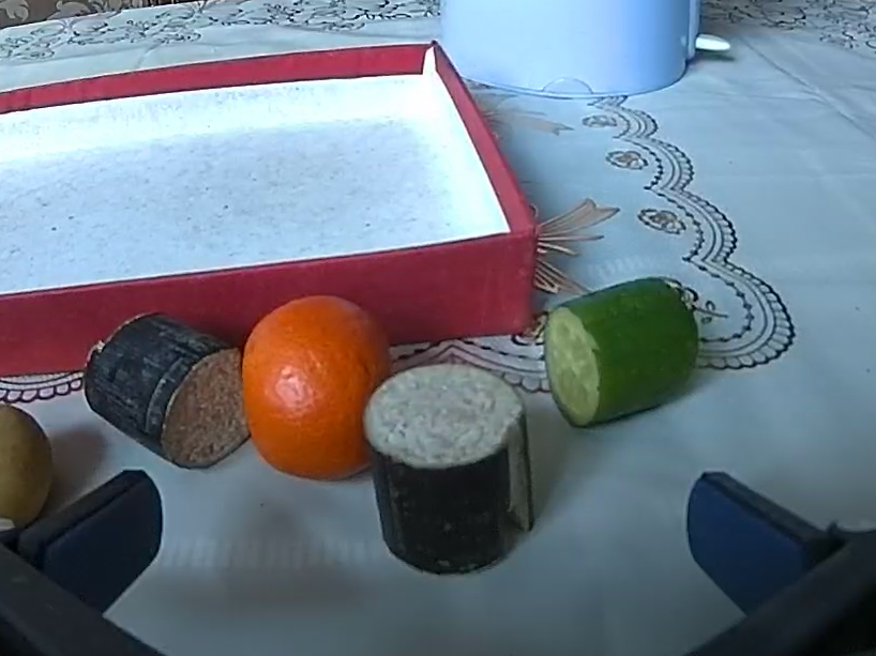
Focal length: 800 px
open gripper how much for the cucumber slice located at column 618, row 348 in cm?
Answer: About 4 centimetres.
How far off is the cucumber slice located at column 618, row 348 from whoever took this picture in cm?
Answer: About 19 centimetres.
